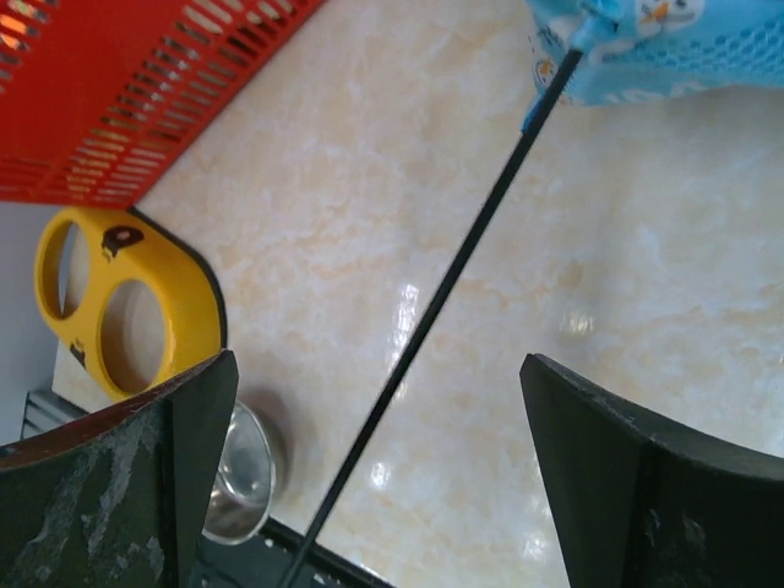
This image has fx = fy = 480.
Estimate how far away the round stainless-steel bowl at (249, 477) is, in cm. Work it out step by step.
Physical span ≈ 12.2 cm
Edge pixels: (231, 544), (263, 419)
Apparent span = √((263 − 231)² + (544 − 419)²) = 129 px
Depth = focal length × physical span / apparent span = 480 × 12.2 / 129 = 45.4 cm
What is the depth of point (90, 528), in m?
0.074
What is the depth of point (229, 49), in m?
0.449
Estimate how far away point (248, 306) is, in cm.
49.4
